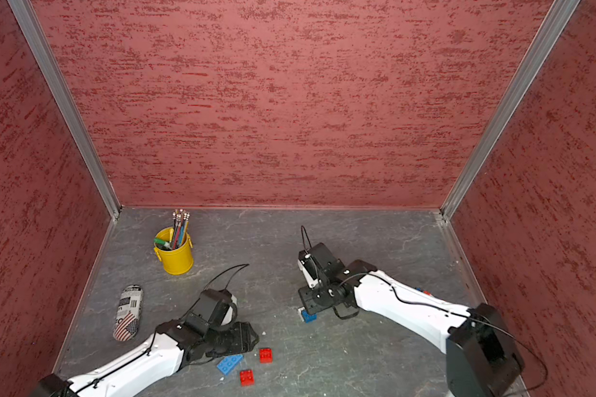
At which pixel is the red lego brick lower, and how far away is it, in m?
(246, 378), 0.850 m
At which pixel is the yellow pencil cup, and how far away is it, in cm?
(179, 261), 102.5 cm
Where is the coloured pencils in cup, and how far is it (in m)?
(181, 217), 0.970 m
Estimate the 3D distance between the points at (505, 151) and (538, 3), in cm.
35.4
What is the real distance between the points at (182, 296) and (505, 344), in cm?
77.9
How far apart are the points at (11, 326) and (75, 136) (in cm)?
54.8
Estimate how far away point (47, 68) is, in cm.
86.4
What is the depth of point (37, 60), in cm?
84.7
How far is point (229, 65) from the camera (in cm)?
87.1
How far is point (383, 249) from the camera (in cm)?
113.2
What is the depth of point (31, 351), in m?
0.829
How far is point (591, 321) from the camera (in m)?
0.721
